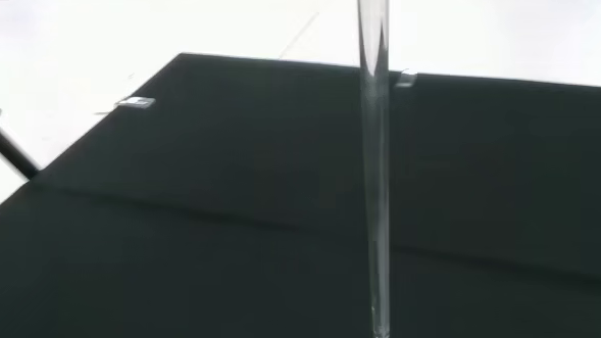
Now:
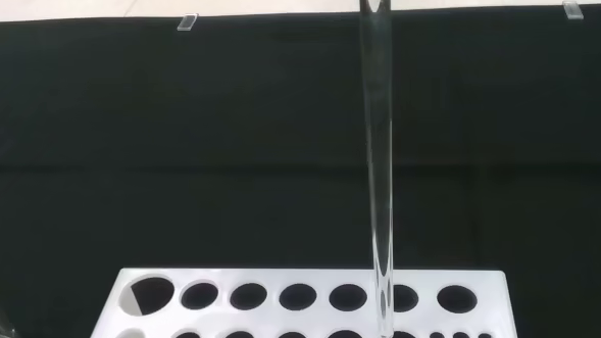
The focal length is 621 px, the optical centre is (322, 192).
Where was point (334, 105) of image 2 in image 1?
[581, 197]
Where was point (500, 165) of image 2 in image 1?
out of view
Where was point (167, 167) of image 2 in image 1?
[398, 244]
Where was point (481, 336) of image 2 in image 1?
out of view
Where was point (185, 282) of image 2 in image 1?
out of view
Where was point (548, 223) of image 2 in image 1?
out of view
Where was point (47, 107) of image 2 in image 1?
[271, 156]
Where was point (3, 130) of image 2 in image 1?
[230, 175]
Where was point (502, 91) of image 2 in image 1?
out of view
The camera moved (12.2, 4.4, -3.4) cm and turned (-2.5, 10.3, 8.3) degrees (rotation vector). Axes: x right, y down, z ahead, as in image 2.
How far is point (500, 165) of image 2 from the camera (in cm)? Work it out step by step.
Same point in image 1: out of view, so can't triangulate
Depth by eye ≈ 58.1 cm
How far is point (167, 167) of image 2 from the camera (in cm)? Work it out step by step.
Same point in image 1: (398, 244)
Lens distortion: small
Without the rotation = (398, 244) rotated by (2.5, -10.3, -8.3) degrees = (291, 213)
Parallax in x = 291 - 167 = 124 px
Pixels from centre = 291 - 322 = -31 px
Depth = (focal length × move right - pixels from centre × move ahead) / parallax = (621 × 12.2 - (-31) × (-3.4)) / 124 = (7576.2 - 105.4) / 124 = 7470.8 / 124 = 60.2 cm
